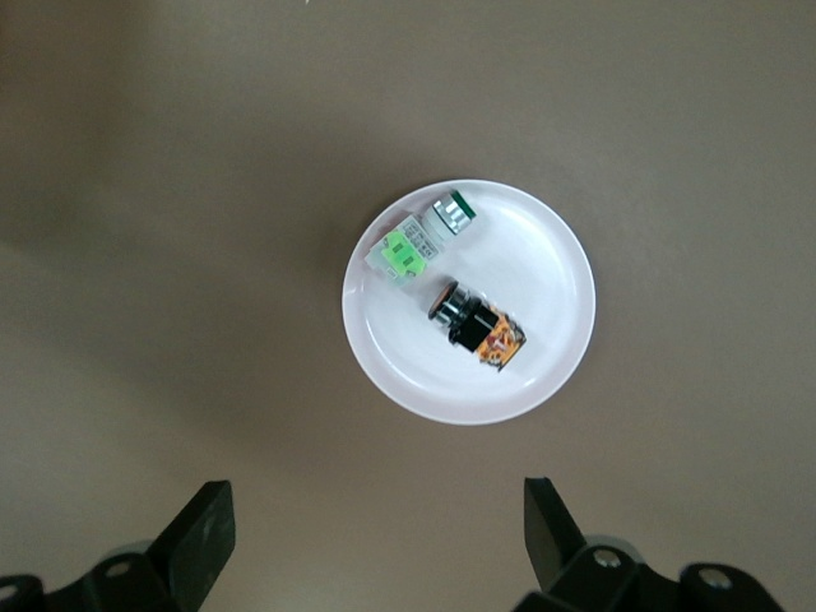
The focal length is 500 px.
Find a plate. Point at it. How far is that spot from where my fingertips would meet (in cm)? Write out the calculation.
Where the fingertips would meet: pixel (378, 487), depth ≈ 16.4 cm
Plate: pixel (542, 370), depth ≈ 37.9 cm
Ahead = object depth - fingertip depth = 37.9 - 16.4 = 21.5 cm
Right of the fingertips ≈ 11.2 cm
Down from the fingertips ≈ -1.2 cm
Total distance = sqrt(ahead^2 + right^2 + down^2) = sqrt(21.5^2 + 11.2^2 + (-1.2)^2) = 24.3 cm
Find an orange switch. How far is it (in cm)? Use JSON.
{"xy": [480, 327], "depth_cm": 35.3}
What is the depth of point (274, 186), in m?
0.377
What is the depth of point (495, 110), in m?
0.345
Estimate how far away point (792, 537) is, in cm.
39.0
